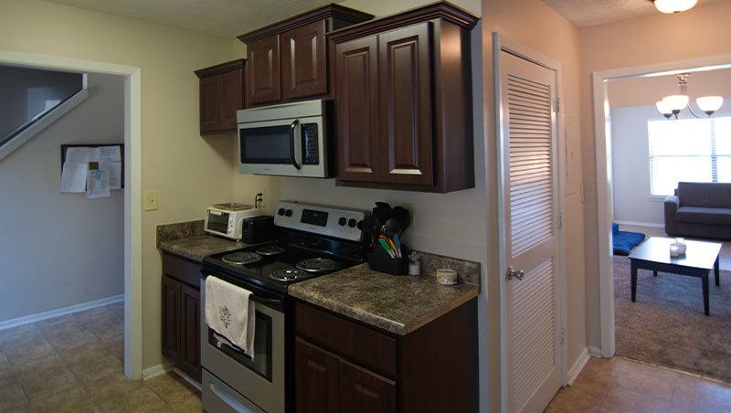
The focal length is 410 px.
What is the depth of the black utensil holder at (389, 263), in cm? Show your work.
Edges: (368, 256), (408, 264)
Physical span ~ 19.8 cm
Span in pixels = sqrt((408 - 368)**2 + (264 - 256)**2) = 41 px
Distance = focal length * physical span / span in pixels = 410 * 19.8 / 41 = 198.0 cm
